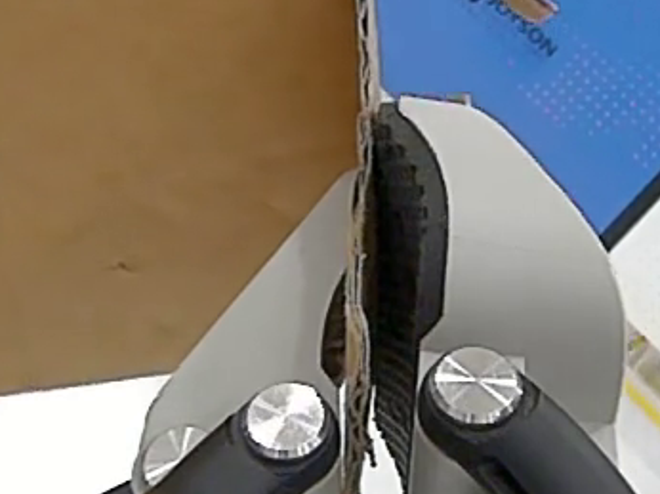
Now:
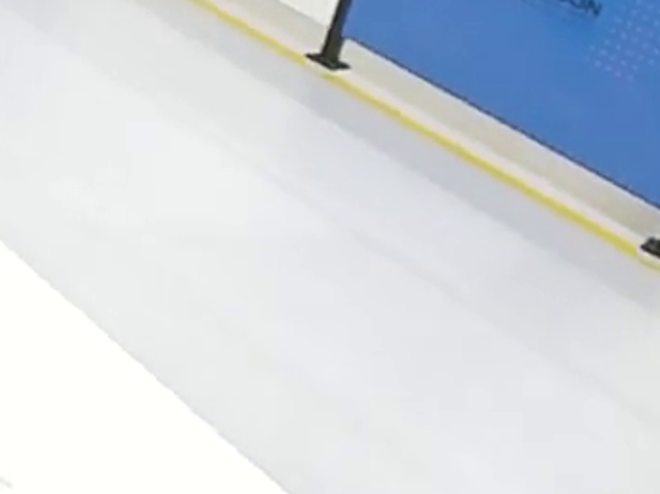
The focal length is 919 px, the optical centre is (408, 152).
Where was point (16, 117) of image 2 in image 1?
out of view
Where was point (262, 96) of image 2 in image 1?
hidden
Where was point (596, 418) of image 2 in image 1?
hidden
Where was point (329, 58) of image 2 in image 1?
hidden
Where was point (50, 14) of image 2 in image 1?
out of view
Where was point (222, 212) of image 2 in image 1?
hidden
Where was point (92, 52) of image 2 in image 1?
out of view
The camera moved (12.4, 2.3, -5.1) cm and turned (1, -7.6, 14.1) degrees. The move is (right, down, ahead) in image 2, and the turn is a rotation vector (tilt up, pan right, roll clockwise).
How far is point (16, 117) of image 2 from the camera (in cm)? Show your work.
In image 1: out of view, so can't triangulate
Depth ≈ 220.1 cm
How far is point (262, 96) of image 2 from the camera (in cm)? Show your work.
In image 1: hidden, so can't triangulate
Depth ≈ 279.7 cm
